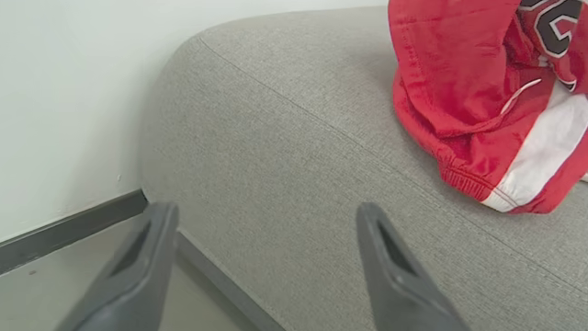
In this image, the depth of the spot at (x=242, y=306) is roughly 20.3in.
Along the camera's viewing axis, the spot at (x=54, y=70) is 18.2in out.
From the lens, the spot at (x=362, y=143) is about 15.9in away.
The vector from the spot at (x=54, y=70) to the spot at (x=555, y=36) has a length of 18.3in.
The spot at (x=55, y=34) appears at a camera distance of 17.4in.
Of the spot at (x=227, y=220) and the spot at (x=555, y=36), the shallower in depth is the spot at (x=555, y=36).
In the real scene, the spot at (x=55, y=34) and the spot at (x=242, y=306) are separated by 14.0in, point to point.
